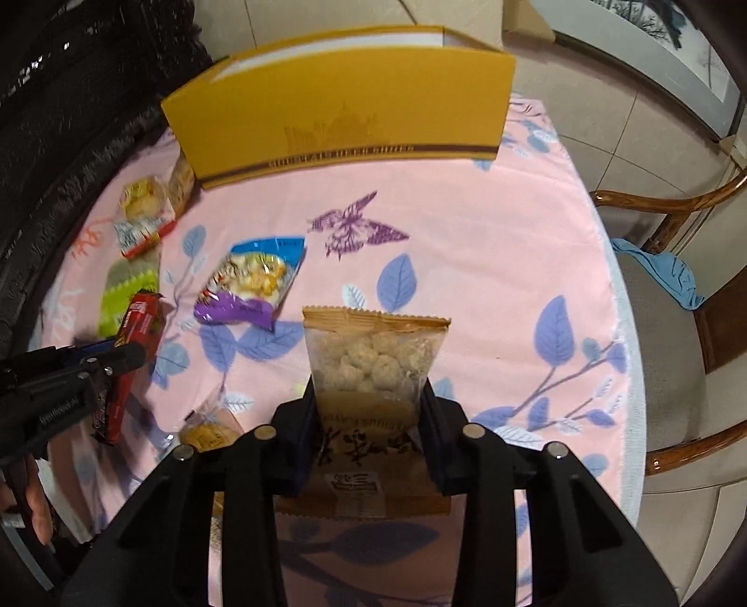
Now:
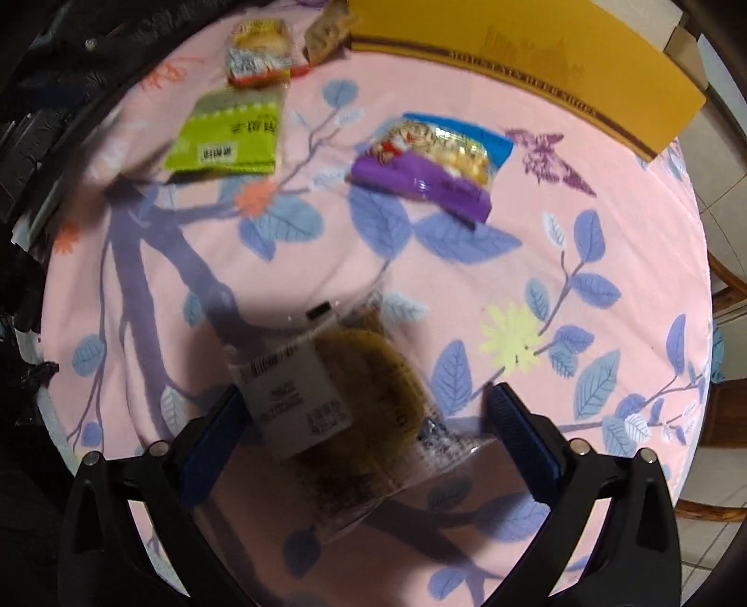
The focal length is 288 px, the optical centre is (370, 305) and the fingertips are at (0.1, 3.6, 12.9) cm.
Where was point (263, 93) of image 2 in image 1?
[145, 259]
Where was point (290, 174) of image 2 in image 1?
[167, 325]
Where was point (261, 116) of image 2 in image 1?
[144, 284]
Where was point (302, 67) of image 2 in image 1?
[170, 223]
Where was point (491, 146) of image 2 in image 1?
[288, 251]
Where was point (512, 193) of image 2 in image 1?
[313, 281]
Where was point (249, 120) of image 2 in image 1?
[137, 289]
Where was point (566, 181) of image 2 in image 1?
[371, 241]
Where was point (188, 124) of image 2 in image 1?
[105, 298]
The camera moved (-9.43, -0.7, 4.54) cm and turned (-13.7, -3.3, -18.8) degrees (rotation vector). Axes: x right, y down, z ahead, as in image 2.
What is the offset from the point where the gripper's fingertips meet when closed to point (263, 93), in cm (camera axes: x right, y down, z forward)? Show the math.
In image 1: (145, 259)
Lens distortion: too large to triangulate
Depth: about 14.4 cm
Right of the camera: about -7.2 cm
Down from the camera: about -14.3 cm
From the fingertips = (right, down, depth) - fingertips = (-7.2, -14.3, 14.4) - (0.1, 3.6, 12.9) = (-7.3, -17.9, 1.5) cm
Between the fingers? no
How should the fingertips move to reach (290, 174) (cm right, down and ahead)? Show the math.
In image 1: (167, 325)
Lens distortion: too large to triangulate
Depth: about 14.2 cm
Right of the camera: about -4.4 cm
Down from the camera: about -7.2 cm
From the fingertips = (right, down, depth) - fingertips = (-4.4, -7.2, 14.2) - (0.1, 3.6, 12.9) = (-4.5, -10.8, 1.3) cm
Between the fingers? no
